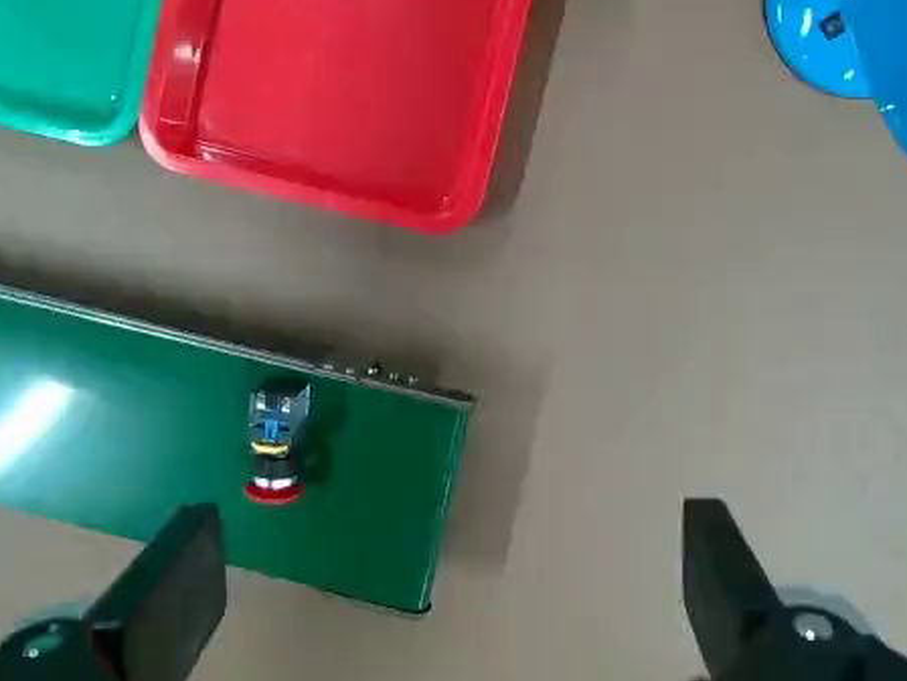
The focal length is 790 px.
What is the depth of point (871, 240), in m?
0.582
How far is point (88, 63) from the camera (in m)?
0.605
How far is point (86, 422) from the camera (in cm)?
55.6
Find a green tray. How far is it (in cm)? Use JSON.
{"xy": [7, 398], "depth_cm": 55.7}
